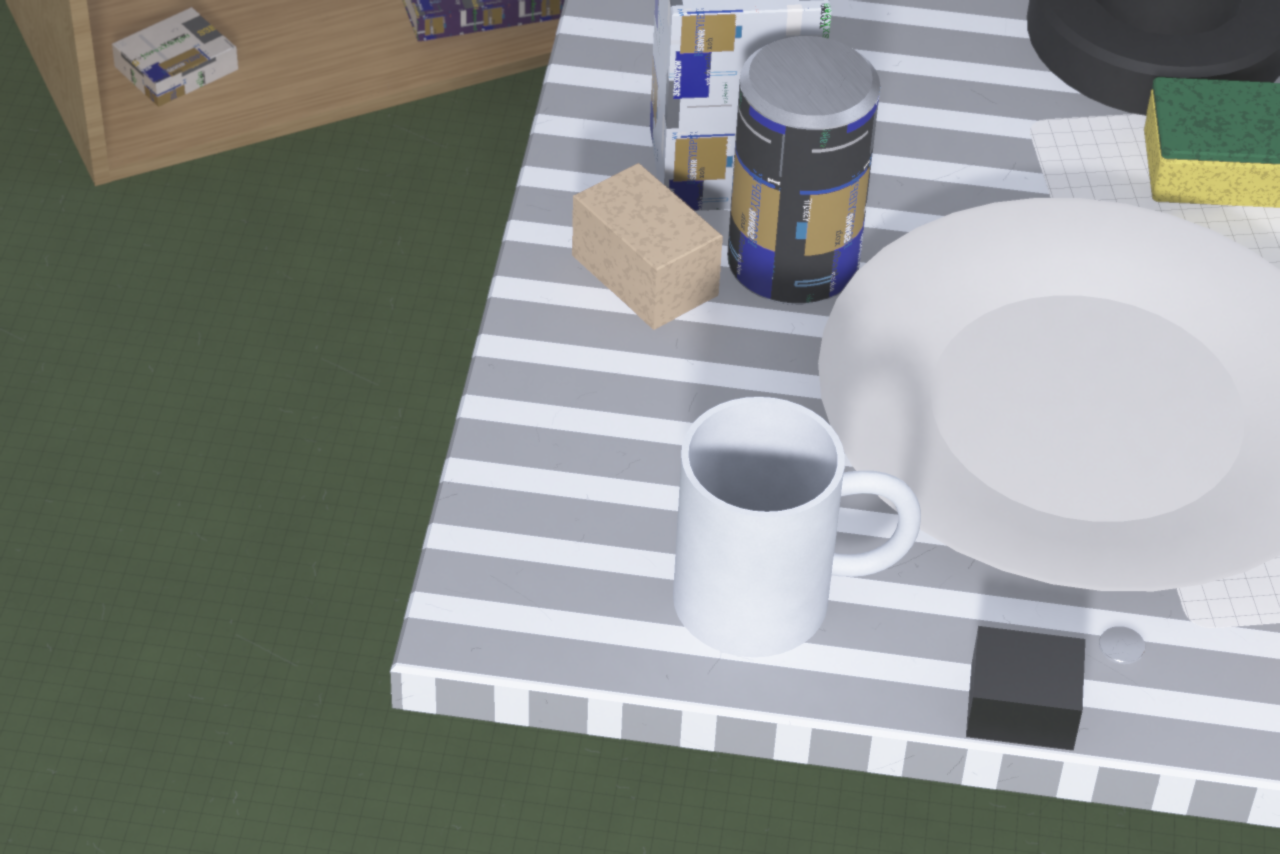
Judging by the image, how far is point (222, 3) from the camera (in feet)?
8.712

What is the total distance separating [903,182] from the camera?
4.977 feet

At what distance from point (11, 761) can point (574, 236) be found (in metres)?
0.822

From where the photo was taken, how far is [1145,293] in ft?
4.777

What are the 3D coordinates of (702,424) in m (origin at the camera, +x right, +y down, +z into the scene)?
(0.027, -0.001, 1.269)

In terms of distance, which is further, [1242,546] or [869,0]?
[869,0]

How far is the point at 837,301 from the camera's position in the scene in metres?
1.427

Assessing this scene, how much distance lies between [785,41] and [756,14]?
0.020 m

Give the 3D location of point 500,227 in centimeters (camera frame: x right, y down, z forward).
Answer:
(-11.7, -16.8, 248.4)

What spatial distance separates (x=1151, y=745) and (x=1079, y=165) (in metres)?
0.375

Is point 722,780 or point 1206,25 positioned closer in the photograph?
point 1206,25

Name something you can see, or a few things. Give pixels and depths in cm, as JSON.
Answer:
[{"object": "plate", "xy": [1069, 391], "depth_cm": 141.2}, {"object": "mug", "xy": [776, 555], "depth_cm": 125.0}]

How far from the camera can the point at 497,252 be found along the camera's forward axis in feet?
8.081

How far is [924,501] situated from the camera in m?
1.345

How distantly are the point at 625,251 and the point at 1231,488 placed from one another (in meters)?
0.308

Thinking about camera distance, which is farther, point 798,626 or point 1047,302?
point 1047,302

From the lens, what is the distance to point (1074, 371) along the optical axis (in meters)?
1.421

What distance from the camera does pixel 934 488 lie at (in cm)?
135.5
